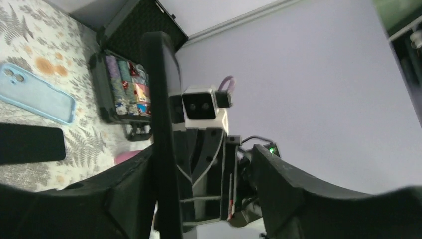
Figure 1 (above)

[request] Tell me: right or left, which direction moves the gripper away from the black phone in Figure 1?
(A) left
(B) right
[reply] B
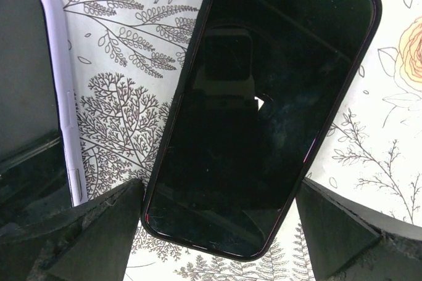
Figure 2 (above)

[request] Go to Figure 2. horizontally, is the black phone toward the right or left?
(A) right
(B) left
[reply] A
